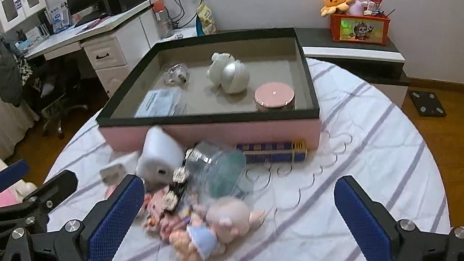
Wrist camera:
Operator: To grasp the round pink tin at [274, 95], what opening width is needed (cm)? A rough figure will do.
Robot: 4 centimetres.
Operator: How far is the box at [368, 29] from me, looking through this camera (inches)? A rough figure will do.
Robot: 40 inches.
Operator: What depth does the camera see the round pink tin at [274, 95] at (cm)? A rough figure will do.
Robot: 25 centimetres.
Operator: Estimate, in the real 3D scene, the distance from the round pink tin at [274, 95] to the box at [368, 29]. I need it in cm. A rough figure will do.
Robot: 111 centimetres.
